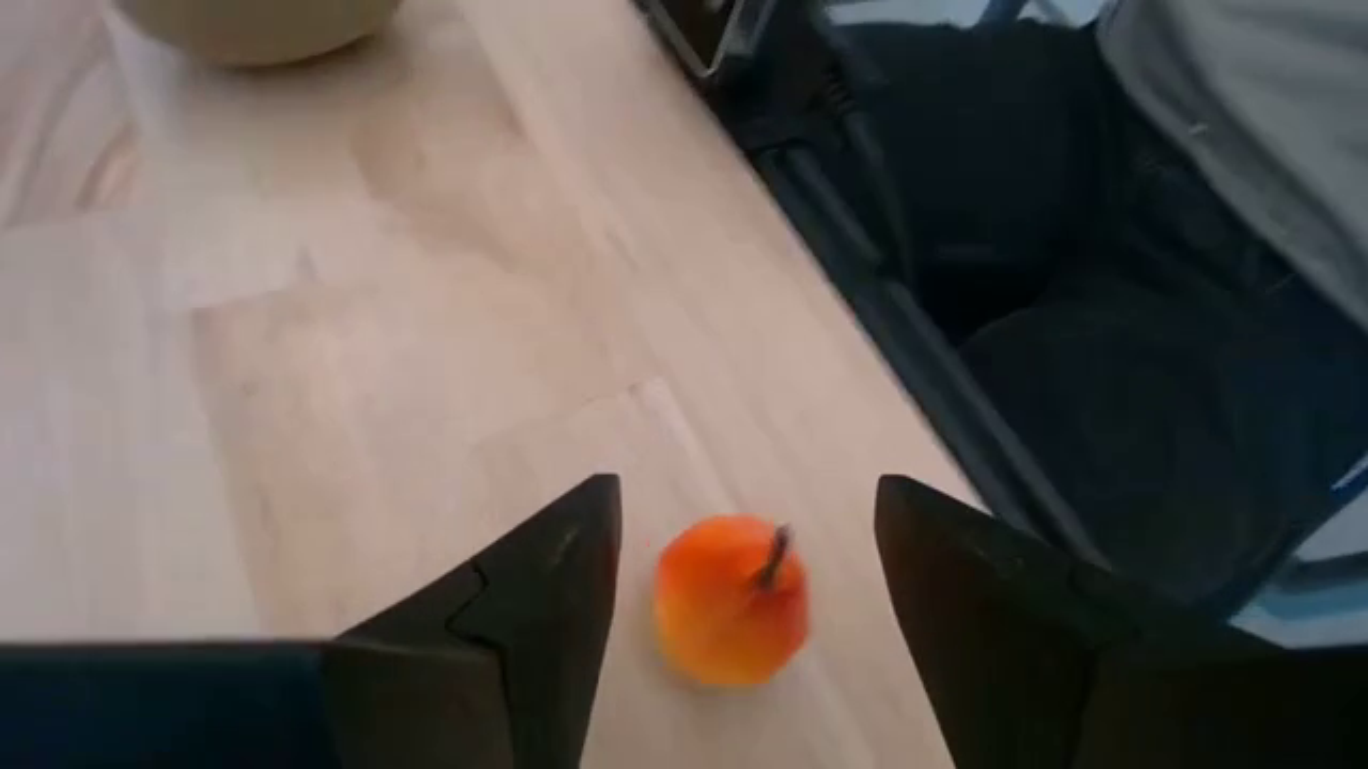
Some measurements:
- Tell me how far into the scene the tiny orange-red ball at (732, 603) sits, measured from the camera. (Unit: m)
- Its depth is about 0.119 metres.
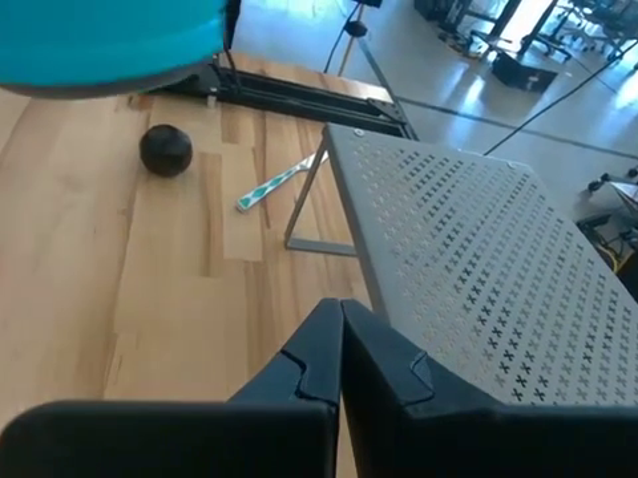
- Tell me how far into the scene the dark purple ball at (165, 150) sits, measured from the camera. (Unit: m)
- Its depth is about 0.469 metres.
